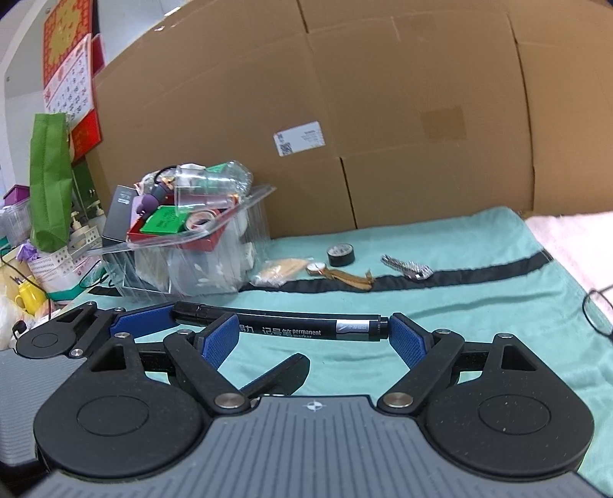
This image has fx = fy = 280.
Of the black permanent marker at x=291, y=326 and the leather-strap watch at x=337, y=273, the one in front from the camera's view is the black permanent marker.
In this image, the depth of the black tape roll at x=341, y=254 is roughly 402 mm.
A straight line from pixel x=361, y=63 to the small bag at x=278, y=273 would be 337 mm long.
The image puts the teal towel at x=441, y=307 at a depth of 268 mm.
